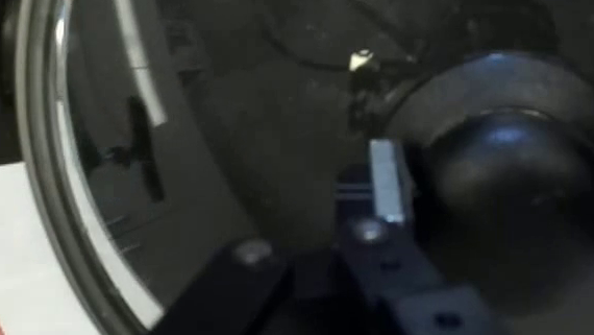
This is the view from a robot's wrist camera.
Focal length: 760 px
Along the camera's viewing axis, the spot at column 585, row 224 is 152 mm out.
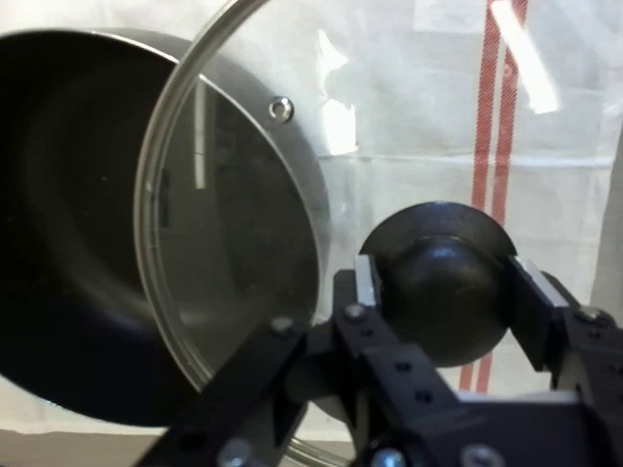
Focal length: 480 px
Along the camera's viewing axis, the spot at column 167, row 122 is 205 mm out.
